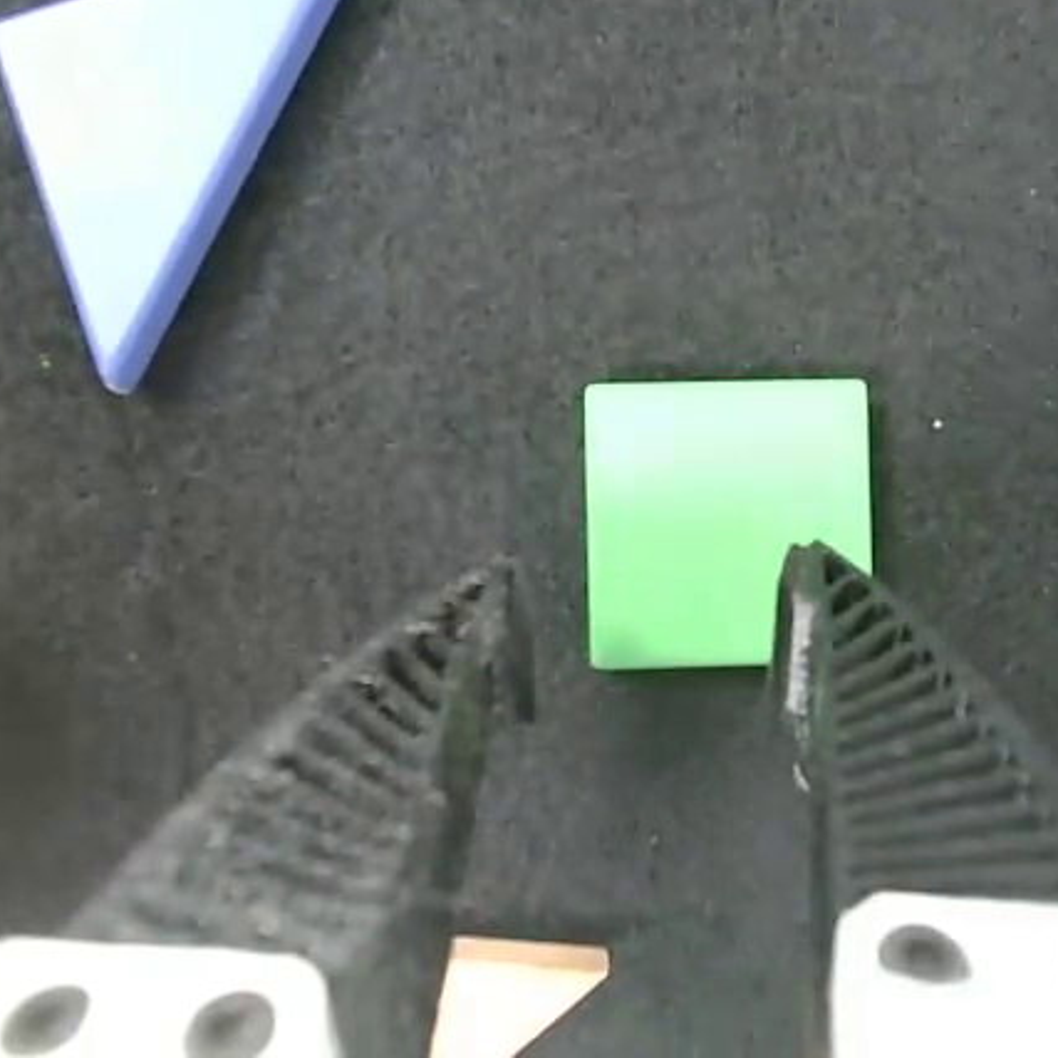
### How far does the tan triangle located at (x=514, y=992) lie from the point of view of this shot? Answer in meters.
It's 0.140 meters away.

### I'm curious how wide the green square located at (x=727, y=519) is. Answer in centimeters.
Best guess: 3.6 centimeters.

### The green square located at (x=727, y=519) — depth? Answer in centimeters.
Approximately 14.0 centimeters.

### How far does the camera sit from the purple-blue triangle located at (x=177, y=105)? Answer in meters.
Estimated at 0.141 meters.

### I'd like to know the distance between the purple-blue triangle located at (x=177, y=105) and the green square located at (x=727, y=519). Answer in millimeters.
I get 86 millimeters.

